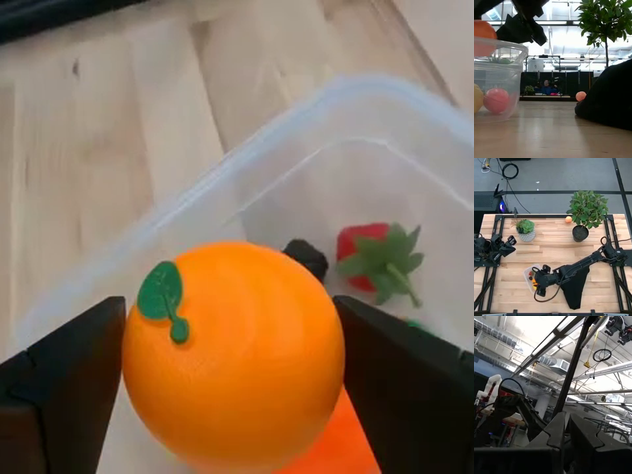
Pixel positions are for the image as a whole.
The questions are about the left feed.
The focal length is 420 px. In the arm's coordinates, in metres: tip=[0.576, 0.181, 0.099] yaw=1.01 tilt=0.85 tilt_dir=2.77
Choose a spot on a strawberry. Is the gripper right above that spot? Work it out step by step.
Strawberry: at (376, 258)
Spot straight below the gripper: (234, 312)
Offset right in the picture: about 0.055 m
Offset up in the picture: about 0.044 m
Picture right, in the arm's axes = (cos(yaw), sin(yaw)) = (cos(1.01), sin(1.01)) = (0.532, 0.847)
Picture up, in the arm's axes = (-sin(yaw), cos(yaw)) = (-0.847, 0.532)
Move = offset right * picture right + offset up * picture up = 0.055 * (0.532, 0.847) + 0.044 * (-0.847, 0.532) = (-0.008, 0.070) m
Target = tip + move = (0.576, 0.181) + (-0.008, 0.070) = (0.568, 0.251) m
Length of the move = sqrt((-0.008)^2 + 0.070^2) = 0.070 m
Lined up (within 0.02 m)? 0.070 >= 0.02, so no
